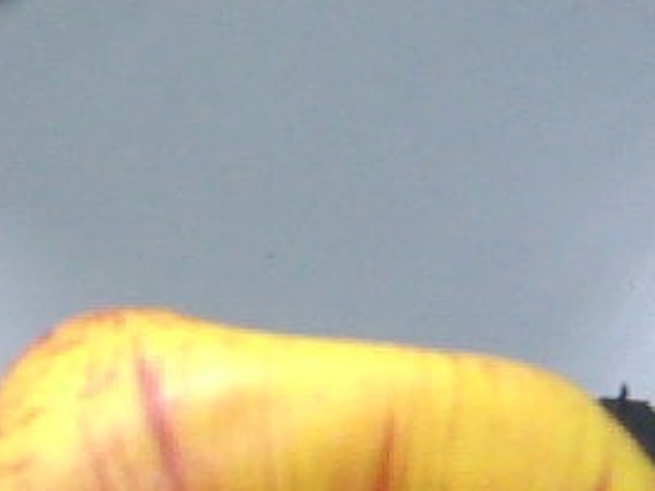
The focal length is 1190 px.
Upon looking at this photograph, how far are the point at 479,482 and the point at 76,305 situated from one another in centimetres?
135.6

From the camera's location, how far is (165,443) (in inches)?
3.26

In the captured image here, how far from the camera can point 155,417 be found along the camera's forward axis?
8.4cm

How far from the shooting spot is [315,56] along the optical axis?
5.303 feet

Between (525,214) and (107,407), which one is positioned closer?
(107,407)

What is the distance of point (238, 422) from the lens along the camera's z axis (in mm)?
84

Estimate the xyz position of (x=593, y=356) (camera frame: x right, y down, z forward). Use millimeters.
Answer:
(284, 118, 1303)

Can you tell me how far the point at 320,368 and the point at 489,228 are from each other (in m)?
1.34

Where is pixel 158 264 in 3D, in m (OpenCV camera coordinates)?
(-0.203, 0.023, 1.431)

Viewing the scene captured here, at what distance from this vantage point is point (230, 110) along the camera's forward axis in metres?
1.57

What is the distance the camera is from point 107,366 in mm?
89

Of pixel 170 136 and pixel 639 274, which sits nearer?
pixel 639 274

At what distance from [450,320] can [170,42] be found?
0.60 meters

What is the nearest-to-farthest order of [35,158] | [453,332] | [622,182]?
1. [453,332]
2. [622,182]
3. [35,158]

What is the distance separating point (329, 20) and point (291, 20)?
0.180 ft

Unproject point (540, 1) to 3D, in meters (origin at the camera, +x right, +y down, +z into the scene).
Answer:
(0.291, -0.336, 1.638)

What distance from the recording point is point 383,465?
8.3 cm

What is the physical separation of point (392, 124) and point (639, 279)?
1.212 feet

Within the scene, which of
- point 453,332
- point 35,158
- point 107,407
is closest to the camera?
point 107,407

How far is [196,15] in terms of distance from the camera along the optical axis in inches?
66.55

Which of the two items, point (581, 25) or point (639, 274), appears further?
point (581, 25)

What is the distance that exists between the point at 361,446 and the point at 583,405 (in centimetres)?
2.0

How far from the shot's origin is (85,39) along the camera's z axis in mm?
1682
